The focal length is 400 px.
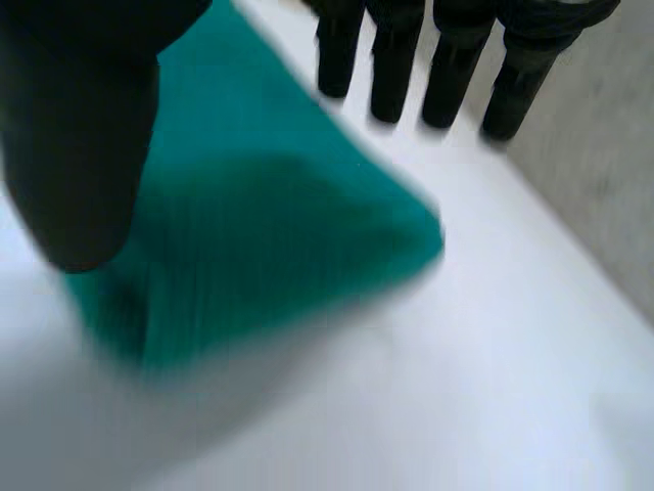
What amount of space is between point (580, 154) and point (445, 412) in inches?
20.60

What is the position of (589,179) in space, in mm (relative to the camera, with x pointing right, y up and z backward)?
(377, 89, -566)

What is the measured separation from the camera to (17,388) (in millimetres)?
109

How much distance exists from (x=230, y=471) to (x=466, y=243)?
266 mm

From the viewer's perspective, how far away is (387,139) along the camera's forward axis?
371 mm

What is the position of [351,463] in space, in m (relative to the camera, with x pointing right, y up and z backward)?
(0.010, -0.085, -0.153)

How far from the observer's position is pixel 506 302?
314 mm

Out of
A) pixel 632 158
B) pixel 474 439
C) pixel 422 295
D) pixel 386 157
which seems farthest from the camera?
pixel 632 158

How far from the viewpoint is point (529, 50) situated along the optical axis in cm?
10.1

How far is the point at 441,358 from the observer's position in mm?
225

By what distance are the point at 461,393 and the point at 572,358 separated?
0.168 meters

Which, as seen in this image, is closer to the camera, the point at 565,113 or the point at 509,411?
the point at 509,411

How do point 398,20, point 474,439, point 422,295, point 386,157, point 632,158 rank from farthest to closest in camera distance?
point 632,158, point 386,157, point 422,295, point 474,439, point 398,20

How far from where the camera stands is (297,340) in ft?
0.569

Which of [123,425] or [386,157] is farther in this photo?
[386,157]

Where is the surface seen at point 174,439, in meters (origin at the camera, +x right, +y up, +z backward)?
(-0.046, -0.060, -0.123)

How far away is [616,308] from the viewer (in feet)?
1.616

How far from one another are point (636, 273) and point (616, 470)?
0.383 m

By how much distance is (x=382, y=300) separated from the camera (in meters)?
0.225

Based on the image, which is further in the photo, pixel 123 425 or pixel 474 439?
pixel 474 439

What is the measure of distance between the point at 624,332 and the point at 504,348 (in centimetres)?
28.4

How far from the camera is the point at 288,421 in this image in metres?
0.148

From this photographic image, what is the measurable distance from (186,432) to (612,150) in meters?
0.632
